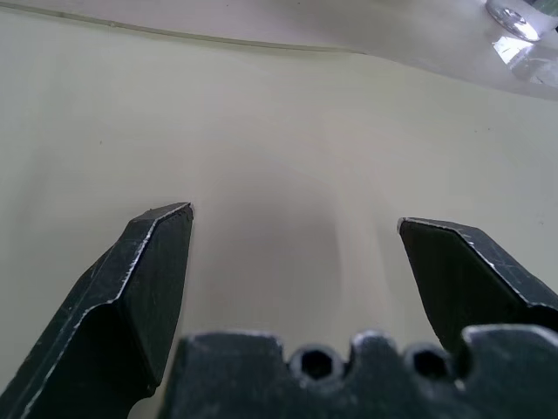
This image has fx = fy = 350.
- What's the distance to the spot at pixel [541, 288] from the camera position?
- 6.0 cm
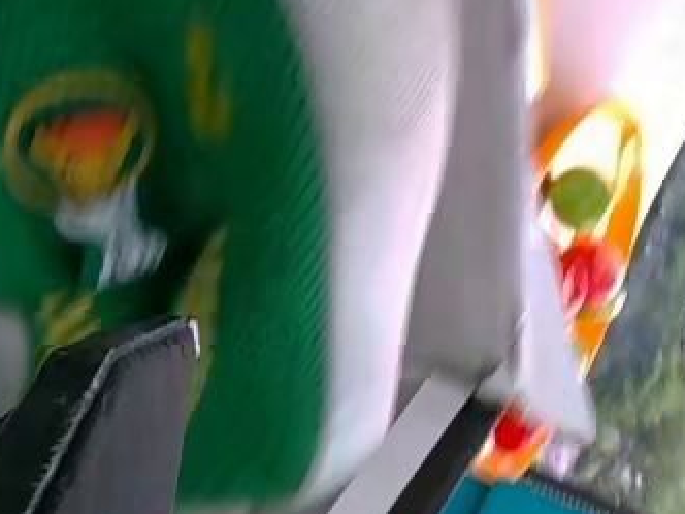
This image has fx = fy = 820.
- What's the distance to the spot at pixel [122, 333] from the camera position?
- 9.1 cm
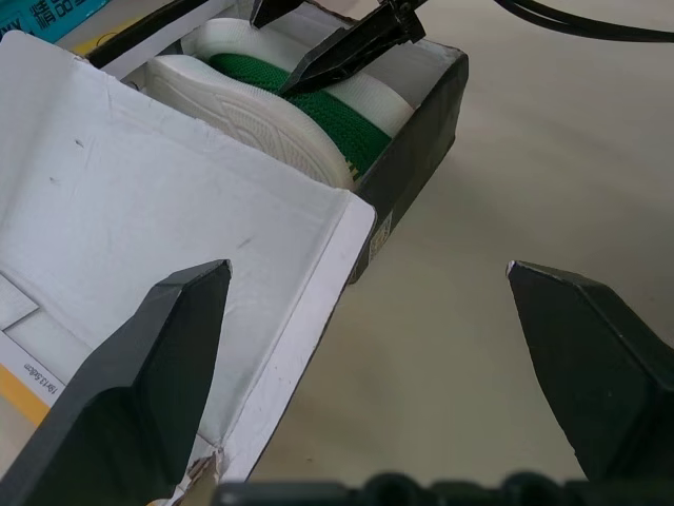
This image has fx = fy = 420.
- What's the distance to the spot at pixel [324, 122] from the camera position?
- 20.4 cm
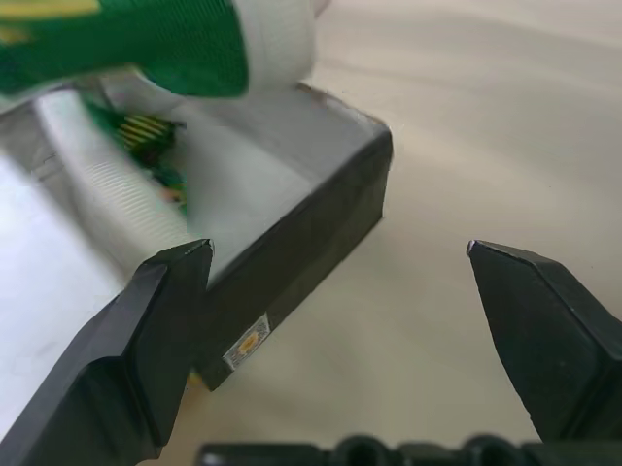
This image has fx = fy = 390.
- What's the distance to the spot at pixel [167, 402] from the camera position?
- 7.4 cm
